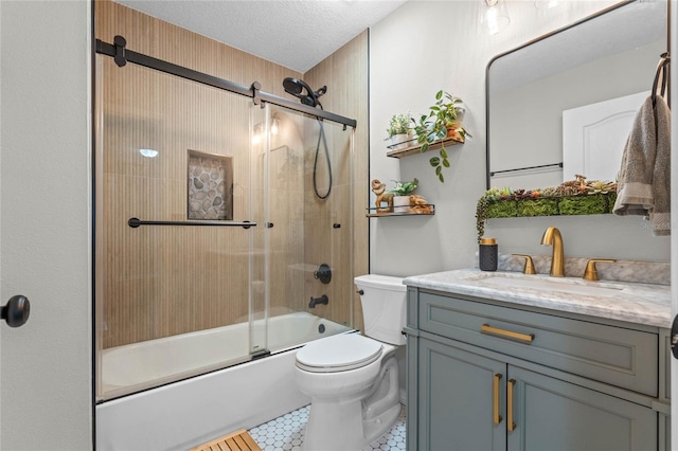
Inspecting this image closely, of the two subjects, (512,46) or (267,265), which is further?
(267,265)

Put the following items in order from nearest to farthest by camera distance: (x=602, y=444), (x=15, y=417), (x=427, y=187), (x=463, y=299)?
(x=15, y=417)
(x=602, y=444)
(x=463, y=299)
(x=427, y=187)

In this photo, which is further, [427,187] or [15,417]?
[427,187]

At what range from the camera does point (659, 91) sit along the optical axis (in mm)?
1094

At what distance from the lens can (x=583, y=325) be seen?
861mm

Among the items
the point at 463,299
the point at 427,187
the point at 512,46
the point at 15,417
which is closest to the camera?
the point at 15,417

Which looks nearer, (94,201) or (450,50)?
(94,201)

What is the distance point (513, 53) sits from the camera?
60.0 inches

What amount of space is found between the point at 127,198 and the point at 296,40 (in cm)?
165

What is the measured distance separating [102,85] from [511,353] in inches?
84.4

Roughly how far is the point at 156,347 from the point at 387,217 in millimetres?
1672

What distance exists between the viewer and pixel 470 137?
5.53ft

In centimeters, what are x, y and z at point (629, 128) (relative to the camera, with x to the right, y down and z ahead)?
(110, -37, 120)

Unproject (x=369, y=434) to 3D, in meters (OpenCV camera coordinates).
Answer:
(0.15, 1.07, 1.62)

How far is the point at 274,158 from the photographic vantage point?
2232mm

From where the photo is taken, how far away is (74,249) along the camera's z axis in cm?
73

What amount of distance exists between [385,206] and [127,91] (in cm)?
158

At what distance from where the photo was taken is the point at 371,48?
7.52ft

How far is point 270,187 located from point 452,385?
5.29 feet

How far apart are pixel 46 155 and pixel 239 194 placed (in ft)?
4.89

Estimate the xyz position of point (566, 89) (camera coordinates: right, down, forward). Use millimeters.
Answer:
(984, -590, 1370)

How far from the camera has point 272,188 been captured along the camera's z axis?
2215mm

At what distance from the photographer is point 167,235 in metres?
2.03
